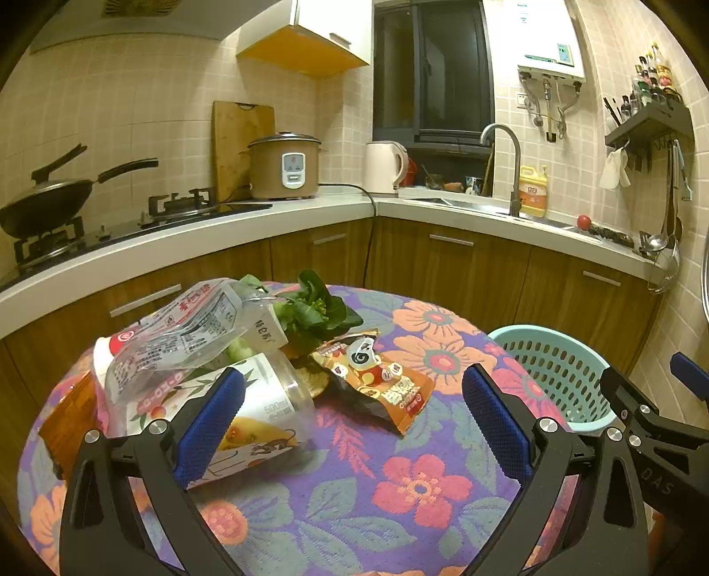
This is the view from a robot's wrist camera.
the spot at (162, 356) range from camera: 127 mm
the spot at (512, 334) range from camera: 437 mm
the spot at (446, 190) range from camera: 1285 mm
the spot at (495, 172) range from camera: 1087 mm
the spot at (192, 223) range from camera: 449 mm
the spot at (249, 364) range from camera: 164 mm
